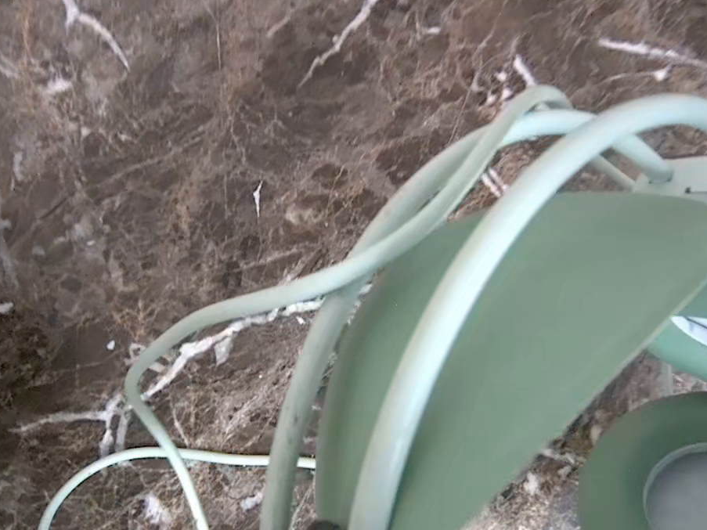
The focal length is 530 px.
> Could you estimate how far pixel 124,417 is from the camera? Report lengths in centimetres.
26
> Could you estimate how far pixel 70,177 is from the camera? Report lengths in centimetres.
28
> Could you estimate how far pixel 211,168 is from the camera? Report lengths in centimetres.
29
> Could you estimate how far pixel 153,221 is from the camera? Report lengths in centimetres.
28
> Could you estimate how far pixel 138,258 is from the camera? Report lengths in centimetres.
28
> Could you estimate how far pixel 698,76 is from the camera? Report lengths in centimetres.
32
